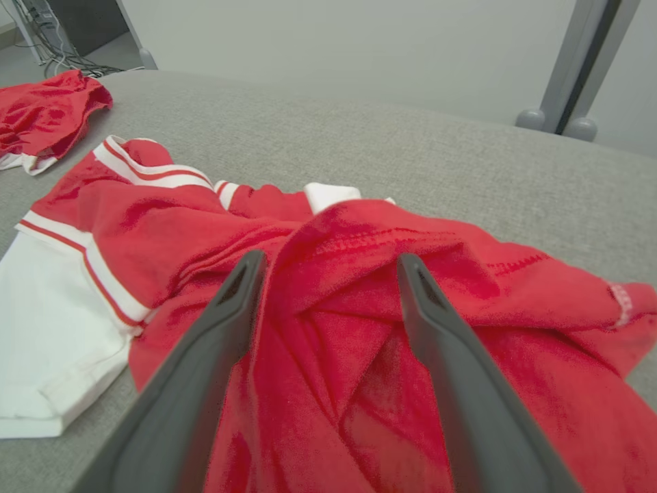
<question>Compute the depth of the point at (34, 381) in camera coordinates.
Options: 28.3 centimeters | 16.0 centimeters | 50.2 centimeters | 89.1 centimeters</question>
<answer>16.0 centimeters</answer>
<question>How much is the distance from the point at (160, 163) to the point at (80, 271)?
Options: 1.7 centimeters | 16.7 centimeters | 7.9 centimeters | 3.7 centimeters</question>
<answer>7.9 centimeters</answer>
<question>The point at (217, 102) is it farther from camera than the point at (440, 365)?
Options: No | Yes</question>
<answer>Yes</answer>
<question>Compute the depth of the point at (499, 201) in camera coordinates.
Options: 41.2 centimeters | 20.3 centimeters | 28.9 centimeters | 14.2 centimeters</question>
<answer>20.3 centimeters</answer>
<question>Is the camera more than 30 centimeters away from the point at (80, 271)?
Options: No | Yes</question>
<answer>No</answer>
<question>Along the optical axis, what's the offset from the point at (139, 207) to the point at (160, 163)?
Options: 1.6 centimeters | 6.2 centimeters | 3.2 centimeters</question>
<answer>3.2 centimeters</answer>
